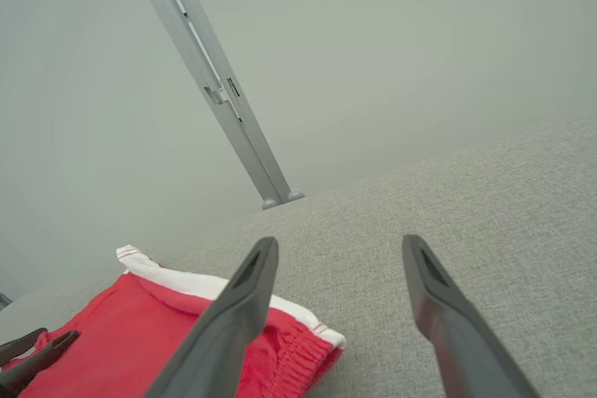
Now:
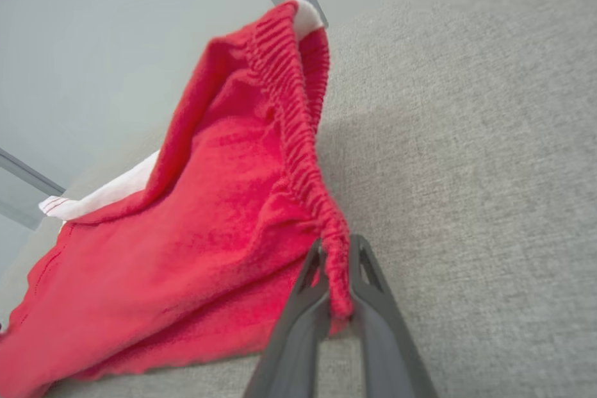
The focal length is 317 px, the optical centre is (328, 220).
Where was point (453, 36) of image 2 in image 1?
[352, 266]
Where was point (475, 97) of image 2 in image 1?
[355, 331]
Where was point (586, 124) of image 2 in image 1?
[412, 374]
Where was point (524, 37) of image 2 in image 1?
[392, 284]
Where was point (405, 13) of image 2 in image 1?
[328, 228]
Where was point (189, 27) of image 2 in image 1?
[164, 169]
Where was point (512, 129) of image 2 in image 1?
[371, 367]
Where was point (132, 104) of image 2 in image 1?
[94, 222]
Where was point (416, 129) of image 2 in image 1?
hidden
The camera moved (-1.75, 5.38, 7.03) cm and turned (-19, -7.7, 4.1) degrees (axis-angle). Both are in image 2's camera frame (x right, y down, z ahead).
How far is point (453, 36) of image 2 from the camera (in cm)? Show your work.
Same point in image 1: (352, 266)
Lens distortion: small
Corrected for the turn = (352, 266) rotated by (19, 7.7, -4.1) degrees = (396, 156)
Disparity in y = 156 - 36 = 120 px
Pixels from centre = 156 - 220 = -64 px
Depth = (focal length * move down - pixels from centre * move ahead) / disparity = (317 * 5.38 - (-64) * 7.03) / 120 = (1705.46 - (-449.92)) / 120 = 2155.38 / 120 = 18.0 cm
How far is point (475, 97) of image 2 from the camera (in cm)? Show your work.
Same point in image 1: (355, 331)
Lens distortion: small
Corrected for the turn = (355, 331) rotated by (19, 7.7, -4.1) degrees = (400, 219)
Disparity in y = 219 - 97 = 122 px
Pixels from centre = 219 - 220 = -1 px
Depth = (focal length * move down - pixels from centre * move ahead) / disparity = (317 * 5.38 - (-1) * 7.03) / 122 = (1705.46 - (-7.03)) / 122 = 1712.49 / 122 = 14.0 cm
